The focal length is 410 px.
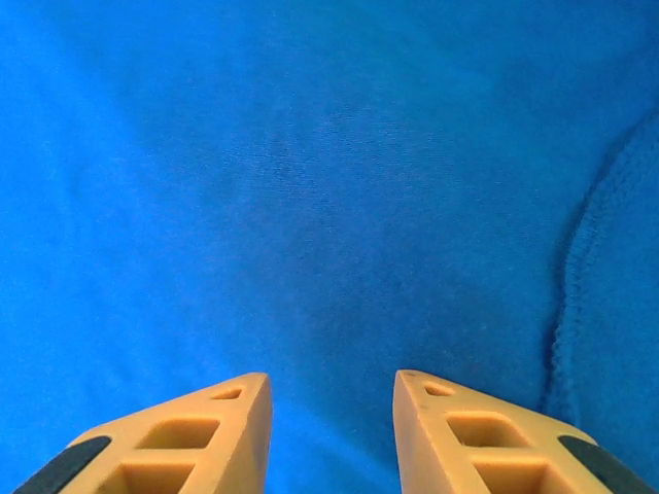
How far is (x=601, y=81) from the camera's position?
0.088 meters

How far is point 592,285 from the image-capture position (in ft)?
0.307

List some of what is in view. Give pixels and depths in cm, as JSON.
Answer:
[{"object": "seam ridge", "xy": [568, 298], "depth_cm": 9.5}]

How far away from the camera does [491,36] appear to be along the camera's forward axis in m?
0.094

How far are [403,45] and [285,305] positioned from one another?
0.249 feet

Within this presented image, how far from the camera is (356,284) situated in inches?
4.35

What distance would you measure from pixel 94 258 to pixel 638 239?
6.28 inches

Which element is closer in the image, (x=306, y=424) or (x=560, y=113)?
(x=560, y=113)

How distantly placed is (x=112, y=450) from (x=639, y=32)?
0.127 metres

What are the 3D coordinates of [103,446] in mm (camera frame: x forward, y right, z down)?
(62, -35, 31)

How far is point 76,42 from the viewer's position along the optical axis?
130 mm

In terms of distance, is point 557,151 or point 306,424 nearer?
point 557,151

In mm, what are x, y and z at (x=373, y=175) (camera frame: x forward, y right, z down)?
(105, 11, -18)

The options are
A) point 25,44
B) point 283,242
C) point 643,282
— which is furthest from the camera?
point 25,44

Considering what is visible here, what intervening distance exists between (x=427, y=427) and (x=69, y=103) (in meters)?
0.146

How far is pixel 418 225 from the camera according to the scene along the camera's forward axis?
103mm

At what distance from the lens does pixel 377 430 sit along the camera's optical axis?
11.4cm

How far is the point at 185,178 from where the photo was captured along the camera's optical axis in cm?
12.3
